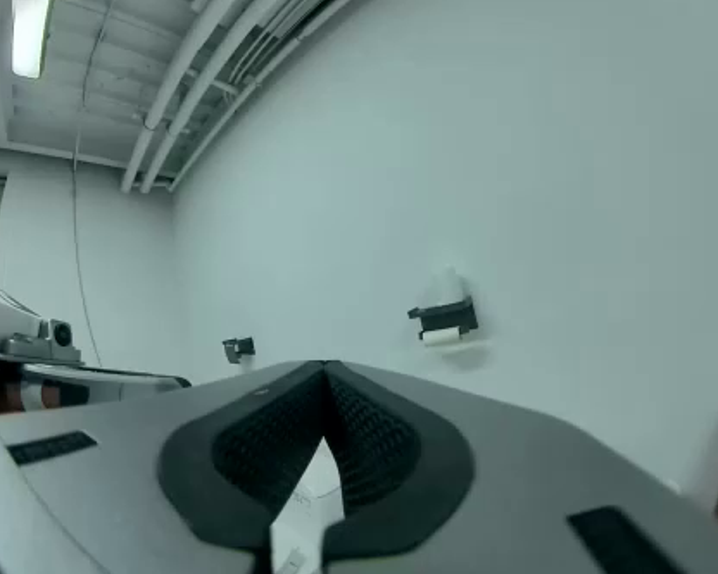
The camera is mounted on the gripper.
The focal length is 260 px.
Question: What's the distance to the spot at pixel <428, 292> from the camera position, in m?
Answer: 0.843 meters

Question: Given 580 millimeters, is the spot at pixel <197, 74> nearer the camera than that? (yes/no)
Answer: no

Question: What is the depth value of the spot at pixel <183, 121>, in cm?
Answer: 129.9 centimeters

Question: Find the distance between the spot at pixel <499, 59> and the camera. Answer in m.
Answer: 0.597 meters

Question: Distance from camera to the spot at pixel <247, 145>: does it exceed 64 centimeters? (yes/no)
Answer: yes

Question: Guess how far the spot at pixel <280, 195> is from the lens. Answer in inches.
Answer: 47.8 inches

